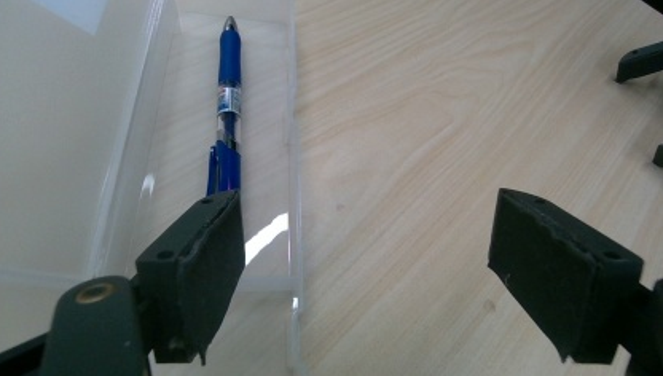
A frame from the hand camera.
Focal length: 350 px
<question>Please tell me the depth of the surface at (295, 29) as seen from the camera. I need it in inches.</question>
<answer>8.9</answer>
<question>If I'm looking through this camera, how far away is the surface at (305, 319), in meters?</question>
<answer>0.145</answer>
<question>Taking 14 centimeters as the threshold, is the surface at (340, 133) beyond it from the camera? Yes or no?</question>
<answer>yes</answer>
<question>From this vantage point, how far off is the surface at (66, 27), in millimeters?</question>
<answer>186</answer>
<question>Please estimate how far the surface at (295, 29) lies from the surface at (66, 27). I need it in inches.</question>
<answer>5.0</answer>
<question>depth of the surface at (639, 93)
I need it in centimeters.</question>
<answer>27.5</answer>
